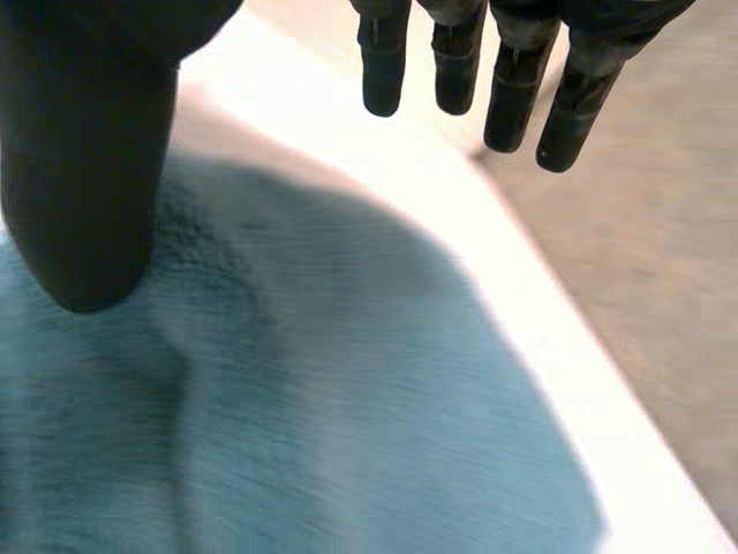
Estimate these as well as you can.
- does the camera sit more than 100 cm from pixel column 590, row 344
- No.
- distance from camera to pixel column 688, row 533? (in cm)
- 42.8 cm, roughly.
- the depth at pixel column 736, row 438? (in cm)
- Maybe 50.9 cm.
- Camera-to-pixel column 641, row 461 range? (in cm)
- Estimated at 46.4 cm.
- Can you tell me whether pixel column 550, row 218 or pixel column 537, row 284 is closer to the camera?
- Pixel column 537, row 284, it seems.
- Estimate the distance between the camera and pixel column 542, row 350. (in cm)
- Roughly 47.8 cm.
- What's the straight distance from pixel column 590, row 344 over to pixel column 688, row 533? (in cm)
- Somewhere around 23.0 cm.
